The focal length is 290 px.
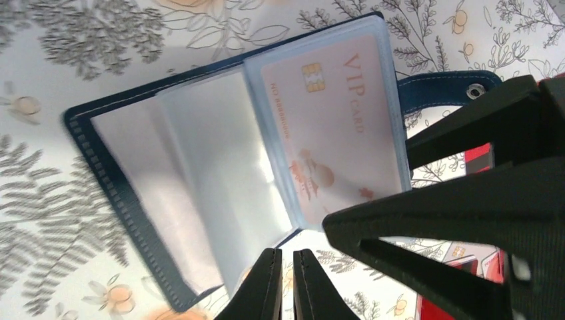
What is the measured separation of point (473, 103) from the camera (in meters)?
0.108

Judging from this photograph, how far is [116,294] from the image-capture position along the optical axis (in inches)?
5.86

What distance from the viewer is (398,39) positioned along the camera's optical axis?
16.5 centimetres

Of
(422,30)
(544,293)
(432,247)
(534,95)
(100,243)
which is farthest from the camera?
(432,247)

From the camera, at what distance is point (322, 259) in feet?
0.609

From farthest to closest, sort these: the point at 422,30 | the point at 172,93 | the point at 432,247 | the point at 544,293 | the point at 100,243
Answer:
the point at 432,247 → the point at 422,30 → the point at 100,243 → the point at 172,93 → the point at 544,293

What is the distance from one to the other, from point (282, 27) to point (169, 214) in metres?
0.106

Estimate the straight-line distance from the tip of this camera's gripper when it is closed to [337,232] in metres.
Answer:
0.027

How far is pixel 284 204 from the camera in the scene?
0.159 meters

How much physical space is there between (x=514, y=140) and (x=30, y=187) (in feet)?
0.643

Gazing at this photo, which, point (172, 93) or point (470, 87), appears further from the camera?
point (470, 87)

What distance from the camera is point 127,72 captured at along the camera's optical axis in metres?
0.128

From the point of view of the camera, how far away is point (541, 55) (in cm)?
20.2

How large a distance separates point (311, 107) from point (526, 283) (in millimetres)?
92

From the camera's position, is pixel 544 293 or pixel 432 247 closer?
pixel 544 293

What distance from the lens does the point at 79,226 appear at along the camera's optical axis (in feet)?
0.447

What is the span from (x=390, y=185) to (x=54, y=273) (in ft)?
0.537

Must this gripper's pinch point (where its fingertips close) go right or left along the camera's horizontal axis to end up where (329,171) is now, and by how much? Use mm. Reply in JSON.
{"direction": "right", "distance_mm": 20}

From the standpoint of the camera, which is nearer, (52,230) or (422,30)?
(52,230)

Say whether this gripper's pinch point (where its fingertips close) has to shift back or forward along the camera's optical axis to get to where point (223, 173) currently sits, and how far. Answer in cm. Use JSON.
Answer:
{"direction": "forward", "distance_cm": 4.1}

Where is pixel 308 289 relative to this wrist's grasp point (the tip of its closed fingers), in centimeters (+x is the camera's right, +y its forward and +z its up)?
(0.4, -3.0, 0.5)

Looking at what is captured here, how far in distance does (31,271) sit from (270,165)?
12.3cm

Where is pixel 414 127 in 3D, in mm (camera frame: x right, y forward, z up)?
(84, 183, 20)

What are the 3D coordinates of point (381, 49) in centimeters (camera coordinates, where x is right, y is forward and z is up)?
(3.6, 10.6, 4.0)

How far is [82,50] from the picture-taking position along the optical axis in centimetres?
12.1

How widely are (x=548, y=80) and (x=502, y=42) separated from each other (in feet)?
0.408

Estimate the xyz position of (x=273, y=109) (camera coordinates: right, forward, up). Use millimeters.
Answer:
(-5, 137, 23)
